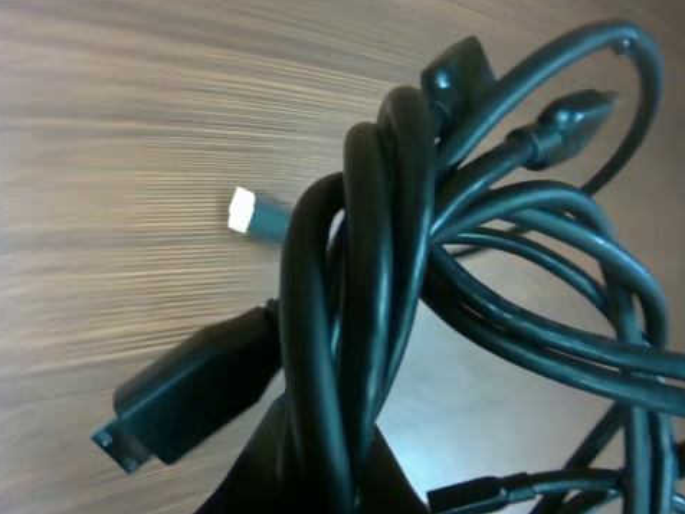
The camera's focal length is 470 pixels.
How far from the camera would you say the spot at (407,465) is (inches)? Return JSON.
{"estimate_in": 13}
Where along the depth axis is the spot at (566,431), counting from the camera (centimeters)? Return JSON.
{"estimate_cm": 43}
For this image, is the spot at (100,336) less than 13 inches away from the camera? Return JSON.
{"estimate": true}
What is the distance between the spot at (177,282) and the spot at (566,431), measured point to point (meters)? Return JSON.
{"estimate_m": 0.38}
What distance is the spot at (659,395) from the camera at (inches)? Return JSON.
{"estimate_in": 4}
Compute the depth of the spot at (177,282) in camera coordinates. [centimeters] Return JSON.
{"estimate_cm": 23}
